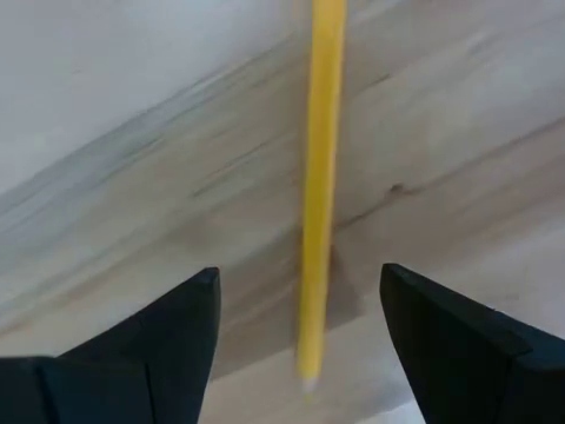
How far is the point at (470, 68) from where the picture was taken?
approximately 10.0 centimetres
Is the separation between the point at (10, 307) and the camera under 7 centimetres? (yes/no)
no
How much distance separates the camera from the point at (211, 236)?
approximately 11.2 centimetres
The point at (239, 198) is how far from the camera?
approximately 10.8 centimetres
If I'm looking through this camera, how far away is the point at (128, 95)?
approximately 9.7 centimetres
What distance separates the point at (211, 236) from the point at (239, 198)?
approximately 1.4 centimetres
